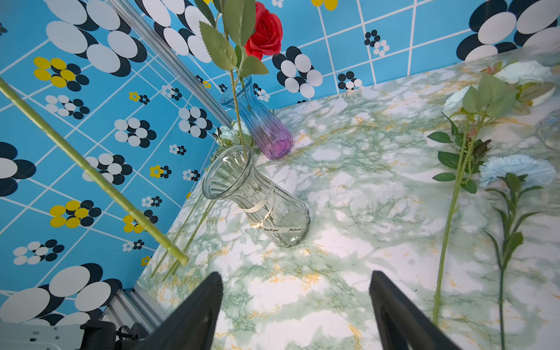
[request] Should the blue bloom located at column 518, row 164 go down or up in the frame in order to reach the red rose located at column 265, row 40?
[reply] Up
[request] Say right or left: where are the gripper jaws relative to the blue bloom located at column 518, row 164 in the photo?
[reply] Left
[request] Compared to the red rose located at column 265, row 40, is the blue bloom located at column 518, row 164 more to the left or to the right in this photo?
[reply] Right
